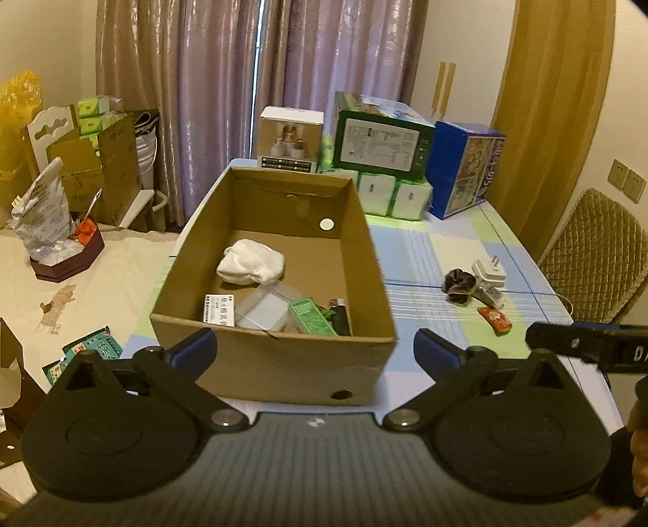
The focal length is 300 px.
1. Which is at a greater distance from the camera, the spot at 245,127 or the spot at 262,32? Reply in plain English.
The spot at 245,127, it's more distant.
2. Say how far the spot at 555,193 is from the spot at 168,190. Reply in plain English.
I get 77.9 inches.
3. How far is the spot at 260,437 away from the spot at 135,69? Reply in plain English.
76.6 inches or so.
